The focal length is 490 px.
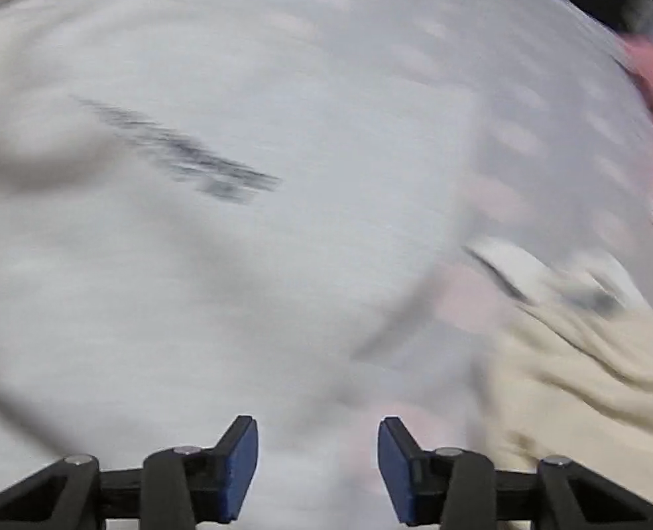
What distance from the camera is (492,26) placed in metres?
0.88

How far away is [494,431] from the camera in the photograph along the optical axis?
303mm

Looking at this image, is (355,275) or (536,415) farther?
(355,275)

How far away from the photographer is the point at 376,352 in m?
0.36

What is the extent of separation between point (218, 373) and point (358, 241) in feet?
0.56

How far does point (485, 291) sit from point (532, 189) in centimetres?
20.5

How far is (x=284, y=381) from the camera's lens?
1.084 feet

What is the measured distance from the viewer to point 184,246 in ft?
1.21

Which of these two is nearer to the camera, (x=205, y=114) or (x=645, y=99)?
(x=205, y=114)

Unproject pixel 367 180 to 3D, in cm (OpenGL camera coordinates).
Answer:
(4.0, 8.2, -47.3)

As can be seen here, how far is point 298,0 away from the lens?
0.70 meters

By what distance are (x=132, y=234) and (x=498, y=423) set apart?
30.2 cm

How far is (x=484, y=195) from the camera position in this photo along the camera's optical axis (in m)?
0.52

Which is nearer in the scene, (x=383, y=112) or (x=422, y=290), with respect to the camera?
(x=422, y=290)

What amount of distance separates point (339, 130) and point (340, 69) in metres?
0.13

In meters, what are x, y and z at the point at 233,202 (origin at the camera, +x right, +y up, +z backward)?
(-0.078, 0.053, -0.410)

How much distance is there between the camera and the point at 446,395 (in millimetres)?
360

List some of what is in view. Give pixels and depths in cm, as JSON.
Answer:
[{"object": "white sweatshirt", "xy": [170, 234], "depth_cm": 37.3}]
